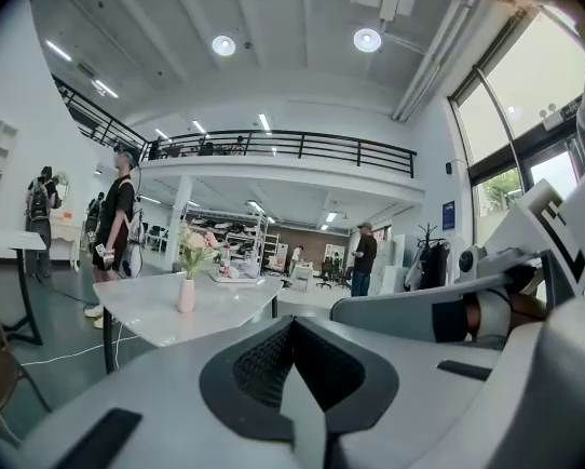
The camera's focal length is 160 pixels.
Query: The point at (388, 163) is it farther from camera than the point at (435, 175)? Write 1 for yes and 0 for no.
Result: 1
Query: From the camera, how far is the point at (207, 317)?
Result: The camera sees the point at (207, 317) at a depth of 0.51 m.
Query: Hey, which is nearer the camera, the point at (432, 233) or the point at (302, 139)?
Result: Of the two, the point at (432, 233) and the point at (302, 139), the one nearest the camera is the point at (432, 233).
Query: Report the depth value at the point at (340, 184).
Result: In camera coordinates, the point at (340, 184) has a depth of 3.07 m.
Query: Is the camera more than 2.4 m away from the point at (325, 175)? Write 1 for yes and 0 for no.
Result: 1
Query: Now find how far the point at (340, 184) is from the point at (302, 139).
Result: The Euclidean distance from the point at (302, 139) to the point at (340, 184) measures 1.41 m.
